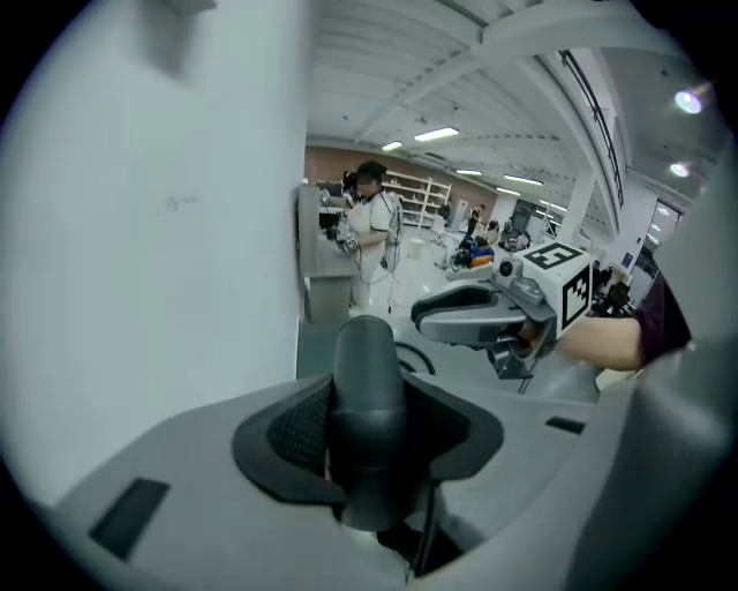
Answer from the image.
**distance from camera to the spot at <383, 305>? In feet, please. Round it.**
Roughly 8 ft

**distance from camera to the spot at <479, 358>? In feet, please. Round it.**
Roughly 4 ft

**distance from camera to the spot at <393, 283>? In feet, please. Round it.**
Roughly 9 ft

